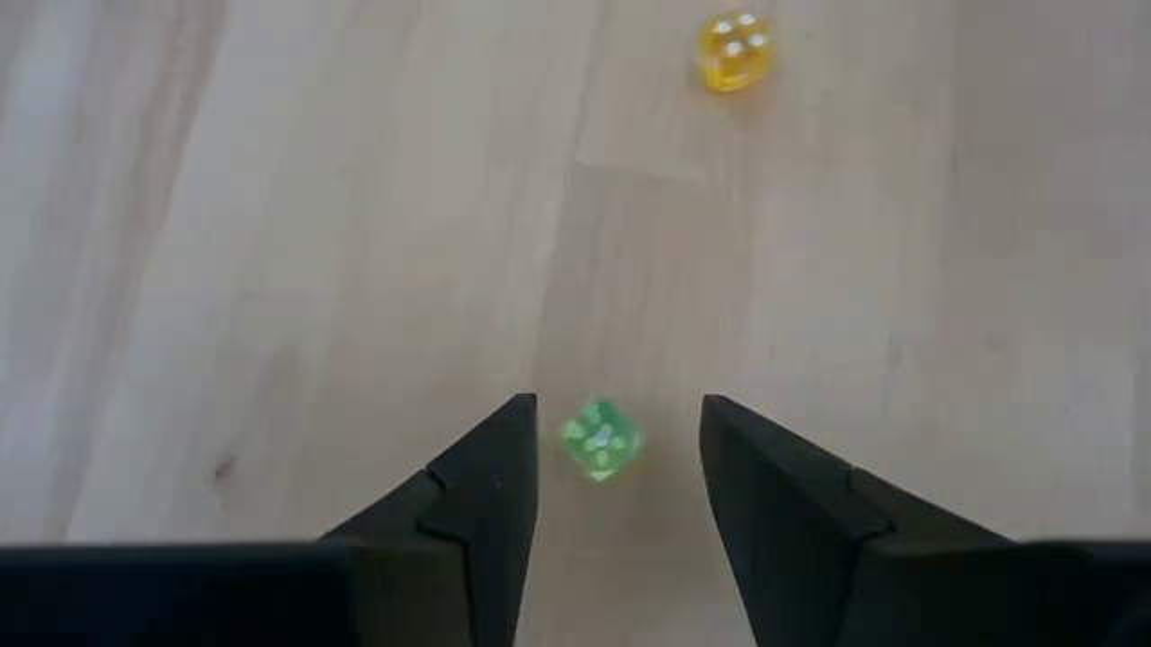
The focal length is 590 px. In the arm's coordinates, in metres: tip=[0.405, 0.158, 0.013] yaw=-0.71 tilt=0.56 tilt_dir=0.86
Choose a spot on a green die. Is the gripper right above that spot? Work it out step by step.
Green die: pixel (597, 441)
Where the gripper would land: (621, 422)
Gap right in the image ≈ -0.006 m
Gap up in the image ≈ -0.004 m
Image right, in the arm's axes = (cos(yaw), sin(yaw)) = (cos(-0.71), sin(-0.71)) = (0.758, -0.652)
Image up, in the arm's axes = (-sin(yaw), cos(yaw)) = (0.652, 0.758)
Move = gap right * image right + gap up * image up = -0.006 * (0.758, -0.652) + (-0.004) * (0.652, 0.758) = (-0.007, 0.001) m
New position = tip + move = (0.405, 0.158) + (-0.007, 0.001) = (0.398, 0.159) m
Length of the move = sqrt((-0.007)^2 + 0.001^2) = 0.007 m
Lined up (within 0.02 m)? 0.007 < 0.02, so yes
